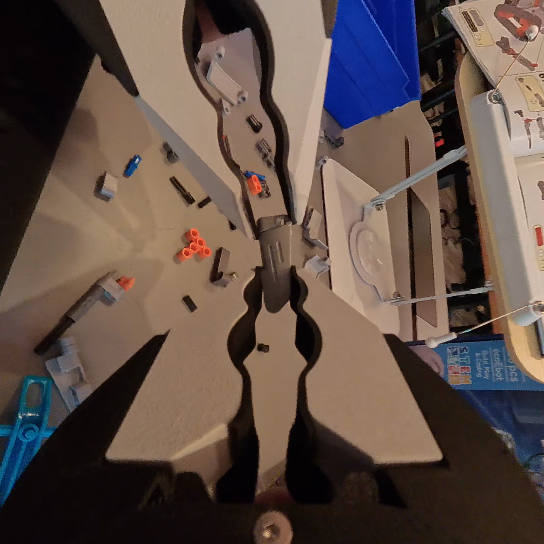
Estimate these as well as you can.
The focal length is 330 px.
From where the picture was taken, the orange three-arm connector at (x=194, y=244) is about 24.7 cm away.
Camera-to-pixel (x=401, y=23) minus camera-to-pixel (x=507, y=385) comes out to 13.8 cm.
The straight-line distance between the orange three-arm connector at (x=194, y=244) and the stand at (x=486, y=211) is 26.7 cm.
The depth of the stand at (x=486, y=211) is 31.4 cm.
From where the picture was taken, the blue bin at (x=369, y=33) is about 36.2 cm away.
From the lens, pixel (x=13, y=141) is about 17.0 cm away.
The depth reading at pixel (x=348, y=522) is 4.7 cm.
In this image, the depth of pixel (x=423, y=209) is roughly 68.5 cm.
